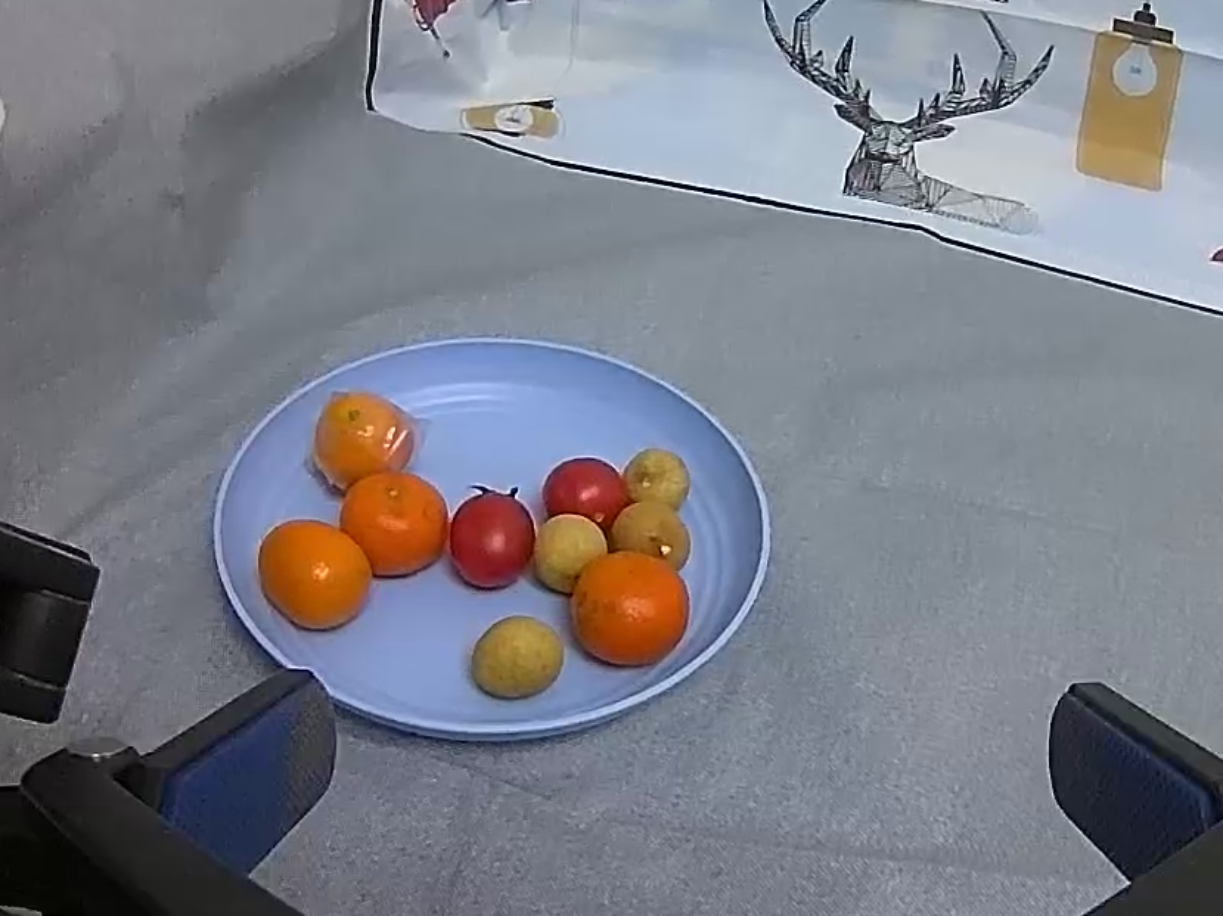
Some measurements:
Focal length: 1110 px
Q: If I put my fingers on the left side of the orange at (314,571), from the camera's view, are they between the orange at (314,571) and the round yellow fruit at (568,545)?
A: no
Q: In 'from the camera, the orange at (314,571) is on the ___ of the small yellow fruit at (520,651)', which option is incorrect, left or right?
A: right
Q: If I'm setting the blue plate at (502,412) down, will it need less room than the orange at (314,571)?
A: no
